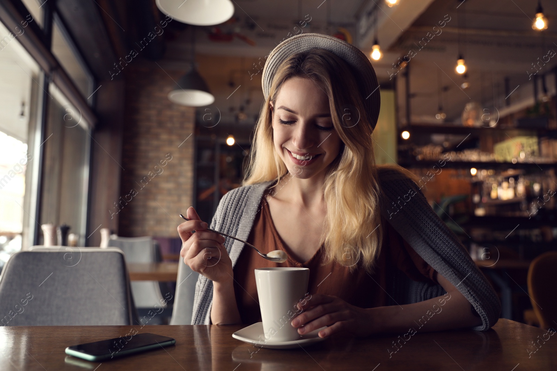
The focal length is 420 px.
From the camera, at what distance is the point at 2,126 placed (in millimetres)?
2562

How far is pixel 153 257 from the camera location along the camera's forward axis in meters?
3.19

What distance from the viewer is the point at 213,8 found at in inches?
95.6

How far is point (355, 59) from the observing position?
111 centimetres

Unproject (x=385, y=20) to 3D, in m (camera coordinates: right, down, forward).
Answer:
(1.17, -1.81, 4.60)

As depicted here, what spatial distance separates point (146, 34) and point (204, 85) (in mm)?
1171

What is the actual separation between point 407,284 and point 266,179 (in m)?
0.51

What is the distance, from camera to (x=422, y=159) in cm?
556

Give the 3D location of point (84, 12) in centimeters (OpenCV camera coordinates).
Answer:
(-170, -151, 368)

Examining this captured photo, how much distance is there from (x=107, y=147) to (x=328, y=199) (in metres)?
4.99

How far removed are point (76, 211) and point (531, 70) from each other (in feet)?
20.7

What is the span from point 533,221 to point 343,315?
237 inches

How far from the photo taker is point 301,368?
22.3 inches

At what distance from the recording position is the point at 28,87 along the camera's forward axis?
3.13m

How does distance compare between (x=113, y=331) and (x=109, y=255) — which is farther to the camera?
(x=109, y=255)

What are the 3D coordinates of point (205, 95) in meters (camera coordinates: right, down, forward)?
(-0.76, -0.93, 4.36)

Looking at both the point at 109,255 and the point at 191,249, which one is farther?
the point at 109,255

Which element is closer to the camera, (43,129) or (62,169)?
(43,129)

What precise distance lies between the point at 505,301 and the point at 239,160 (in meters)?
5.17

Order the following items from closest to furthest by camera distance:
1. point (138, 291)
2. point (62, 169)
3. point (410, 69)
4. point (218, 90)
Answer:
point (138, 291) → point (62, 169) → point (410, 69) → point (218, 90)

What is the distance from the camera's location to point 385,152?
588 centimetres

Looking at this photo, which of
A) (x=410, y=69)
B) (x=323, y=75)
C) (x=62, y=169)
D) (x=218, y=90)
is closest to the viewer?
(x=323, y=75)

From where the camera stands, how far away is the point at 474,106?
5652 millimetres
